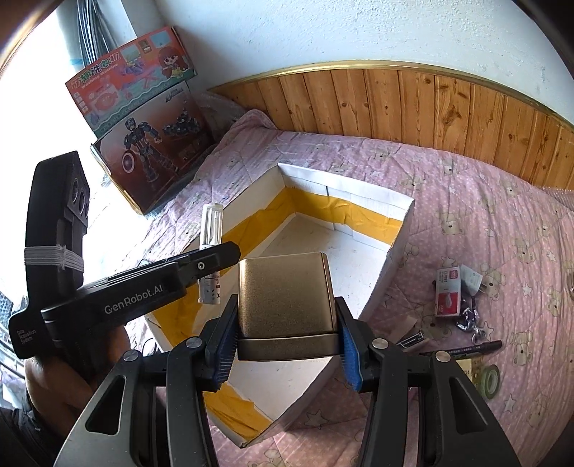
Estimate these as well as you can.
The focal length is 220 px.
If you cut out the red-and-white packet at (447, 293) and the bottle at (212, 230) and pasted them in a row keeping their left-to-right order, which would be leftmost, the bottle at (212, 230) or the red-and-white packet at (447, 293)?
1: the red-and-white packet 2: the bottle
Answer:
2
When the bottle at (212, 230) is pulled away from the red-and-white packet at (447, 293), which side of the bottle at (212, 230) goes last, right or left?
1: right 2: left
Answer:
1
